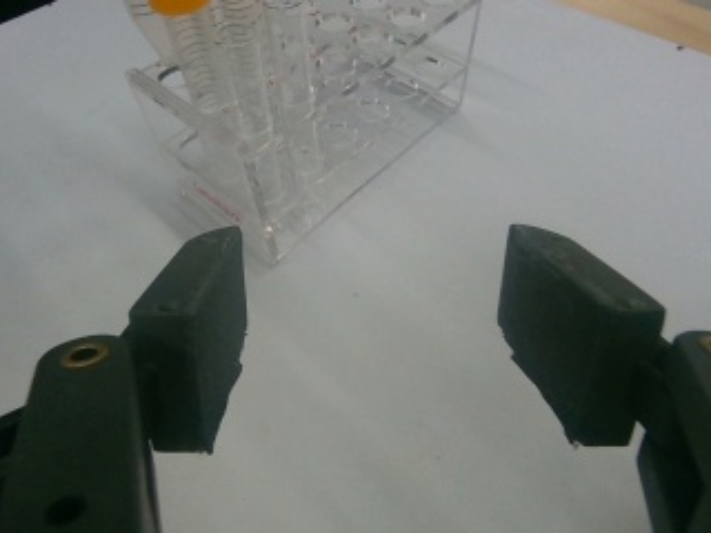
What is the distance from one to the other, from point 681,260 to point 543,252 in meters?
0.181

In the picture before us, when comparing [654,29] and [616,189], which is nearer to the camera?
[616,189]

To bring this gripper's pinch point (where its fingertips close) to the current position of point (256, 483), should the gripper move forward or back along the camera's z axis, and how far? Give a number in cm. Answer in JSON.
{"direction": "forward", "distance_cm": 6.5}

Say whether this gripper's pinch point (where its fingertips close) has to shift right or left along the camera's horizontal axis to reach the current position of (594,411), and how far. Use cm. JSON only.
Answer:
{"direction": "right", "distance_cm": 3.4}

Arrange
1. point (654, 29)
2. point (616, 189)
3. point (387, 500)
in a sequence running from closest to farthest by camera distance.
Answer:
point (387, 500) < point (616, 189) < point (654, 29)

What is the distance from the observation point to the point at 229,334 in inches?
3.56

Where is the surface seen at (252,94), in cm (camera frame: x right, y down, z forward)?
(-4.2, -6.9, 19.2)

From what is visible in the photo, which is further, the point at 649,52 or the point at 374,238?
the point at 649,52

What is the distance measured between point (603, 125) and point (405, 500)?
23.5 centimetres

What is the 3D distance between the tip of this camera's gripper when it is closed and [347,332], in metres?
0.101

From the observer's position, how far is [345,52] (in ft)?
0.699

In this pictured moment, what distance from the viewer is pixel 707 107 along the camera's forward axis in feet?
0.950

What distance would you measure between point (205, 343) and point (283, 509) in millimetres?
120

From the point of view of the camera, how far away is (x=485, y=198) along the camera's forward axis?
0.253 m

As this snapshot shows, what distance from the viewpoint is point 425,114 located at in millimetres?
284

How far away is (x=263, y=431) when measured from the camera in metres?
0.187

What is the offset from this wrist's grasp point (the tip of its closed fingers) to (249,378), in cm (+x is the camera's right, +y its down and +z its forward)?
(-4.9, 3.8, 8.7)

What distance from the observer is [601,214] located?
24.6 cm

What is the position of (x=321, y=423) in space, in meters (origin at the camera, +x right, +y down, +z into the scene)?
(-0.014, 0.062, 0.189)

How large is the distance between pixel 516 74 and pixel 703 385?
0.948ft

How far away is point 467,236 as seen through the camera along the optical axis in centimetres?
24.0

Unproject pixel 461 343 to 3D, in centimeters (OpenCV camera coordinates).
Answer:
(4.5, 3.3, 20.8)

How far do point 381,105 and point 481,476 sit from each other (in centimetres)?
17.9

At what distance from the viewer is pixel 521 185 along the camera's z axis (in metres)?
0.258

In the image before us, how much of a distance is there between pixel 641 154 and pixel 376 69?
16.2 cm

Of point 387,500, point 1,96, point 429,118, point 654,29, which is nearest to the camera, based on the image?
point 387,500

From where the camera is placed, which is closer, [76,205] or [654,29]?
[76,205]
